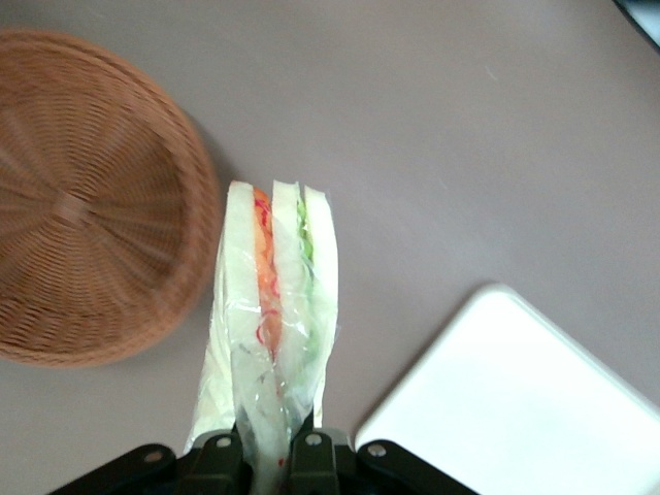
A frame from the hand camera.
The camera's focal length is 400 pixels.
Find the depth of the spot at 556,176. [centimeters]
43.5
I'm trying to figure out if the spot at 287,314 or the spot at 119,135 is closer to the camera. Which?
spot at 287,314
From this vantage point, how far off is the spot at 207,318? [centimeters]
42.9
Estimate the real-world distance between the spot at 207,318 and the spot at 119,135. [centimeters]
20.1
